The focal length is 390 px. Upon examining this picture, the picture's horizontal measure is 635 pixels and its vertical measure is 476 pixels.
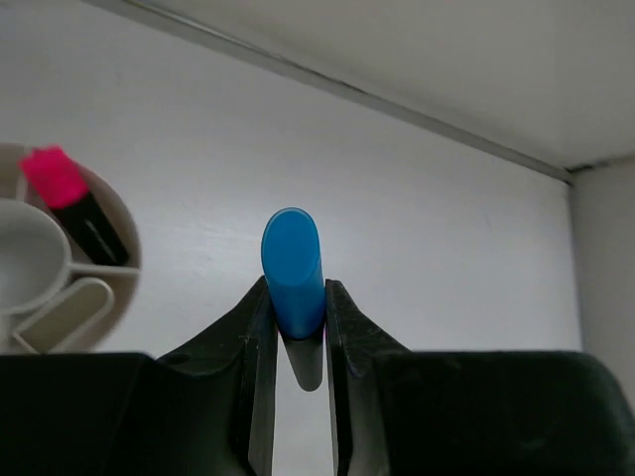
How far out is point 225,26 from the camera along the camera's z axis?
437 millimetres

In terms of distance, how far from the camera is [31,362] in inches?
1.37

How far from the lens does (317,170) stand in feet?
1.53

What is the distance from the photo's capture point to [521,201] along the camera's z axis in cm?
68.5

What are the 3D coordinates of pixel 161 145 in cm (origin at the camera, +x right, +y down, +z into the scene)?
(-15.5, -9.5, 37.5)

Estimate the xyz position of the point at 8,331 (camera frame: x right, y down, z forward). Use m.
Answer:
(-0.201, 0.057, 0.248)

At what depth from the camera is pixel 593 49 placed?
1.459 feet

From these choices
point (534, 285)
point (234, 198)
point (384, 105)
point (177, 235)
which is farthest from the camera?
point (534, 285)

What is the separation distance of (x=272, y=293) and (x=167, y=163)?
0.31 meters

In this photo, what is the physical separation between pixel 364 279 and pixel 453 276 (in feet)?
0.53

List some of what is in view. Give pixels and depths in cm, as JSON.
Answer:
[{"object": "pale oblong block", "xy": [64, 313], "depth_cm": 26.3}, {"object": "round white bowl", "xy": [127, 260], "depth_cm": 27.1}, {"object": "blue-capped highlighter", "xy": [292, 266], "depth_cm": 10.4}, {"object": "pink-capped highlighter", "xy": [71, 196], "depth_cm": 25.2}]

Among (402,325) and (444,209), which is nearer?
(402,325)

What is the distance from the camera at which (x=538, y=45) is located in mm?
443

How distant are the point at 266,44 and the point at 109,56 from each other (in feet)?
0.59

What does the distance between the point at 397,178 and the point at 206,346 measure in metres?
0.48

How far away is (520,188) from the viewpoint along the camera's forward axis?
2.262 ft

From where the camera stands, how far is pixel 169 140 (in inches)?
14.96

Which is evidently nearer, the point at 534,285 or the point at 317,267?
the point at 317,267
